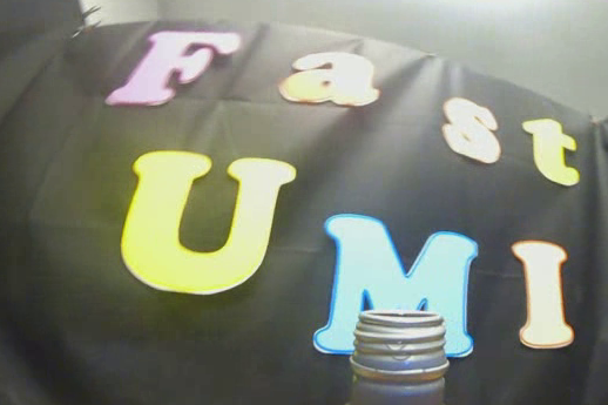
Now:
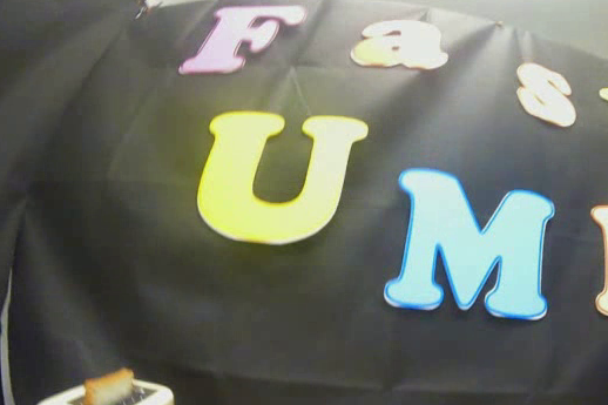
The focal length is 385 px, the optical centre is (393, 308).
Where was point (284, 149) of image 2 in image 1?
[210, 193]
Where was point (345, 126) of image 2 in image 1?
[272, 168]
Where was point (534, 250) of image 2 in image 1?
[459, 290]
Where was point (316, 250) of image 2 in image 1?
[243, 298]
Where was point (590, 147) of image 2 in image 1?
[513, 182]
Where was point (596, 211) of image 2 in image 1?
[518, 247]
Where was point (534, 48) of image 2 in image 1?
[463, 81]
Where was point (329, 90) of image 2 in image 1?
[256, 128]
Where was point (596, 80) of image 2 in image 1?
[521, 112]
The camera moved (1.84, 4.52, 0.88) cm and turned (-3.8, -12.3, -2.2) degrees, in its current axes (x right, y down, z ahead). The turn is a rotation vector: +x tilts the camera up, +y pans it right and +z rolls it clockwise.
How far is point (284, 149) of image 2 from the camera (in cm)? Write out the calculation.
In image 1: (210, 193)
Lens distortion: too large to triangulate
Estimated depth: about 63.2 cm
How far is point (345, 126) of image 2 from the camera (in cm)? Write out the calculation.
In image 1: (272, 168)
Lens distortion: too large to triangulate
Estimated depth: about 65.4 cm
